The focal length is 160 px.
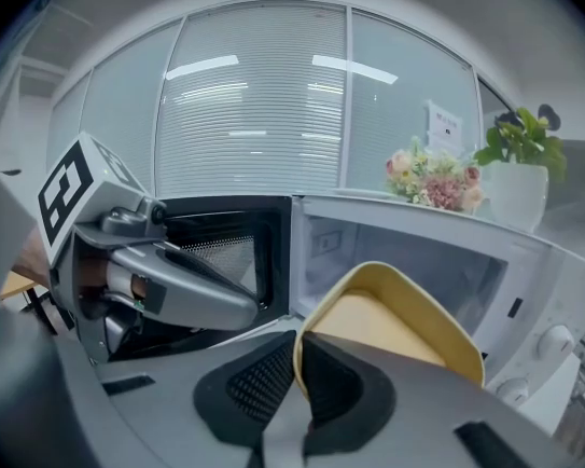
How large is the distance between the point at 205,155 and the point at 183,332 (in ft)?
2.984

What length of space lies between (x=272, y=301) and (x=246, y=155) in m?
0.783

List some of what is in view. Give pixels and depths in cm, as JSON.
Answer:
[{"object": "container", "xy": [397, 320], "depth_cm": 12.4}]

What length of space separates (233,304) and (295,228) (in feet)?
0.624

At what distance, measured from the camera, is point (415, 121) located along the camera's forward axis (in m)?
0.711

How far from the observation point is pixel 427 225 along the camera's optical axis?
140mm

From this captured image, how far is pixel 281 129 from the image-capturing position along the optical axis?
0.775 metres

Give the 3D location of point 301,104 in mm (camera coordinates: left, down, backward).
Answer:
(-36, -680, -736)

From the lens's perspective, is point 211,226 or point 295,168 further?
point 295,168

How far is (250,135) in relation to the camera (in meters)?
0.787

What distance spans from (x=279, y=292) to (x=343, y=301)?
180 mm

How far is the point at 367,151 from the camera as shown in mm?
774

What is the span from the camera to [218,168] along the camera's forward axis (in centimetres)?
83.3

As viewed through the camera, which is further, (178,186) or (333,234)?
(178,186)

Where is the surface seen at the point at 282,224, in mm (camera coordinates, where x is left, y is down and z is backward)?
(16, -15, -261)

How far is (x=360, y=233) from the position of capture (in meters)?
0.472

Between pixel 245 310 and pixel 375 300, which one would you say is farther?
pixel 375 300

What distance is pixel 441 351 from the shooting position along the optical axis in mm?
97
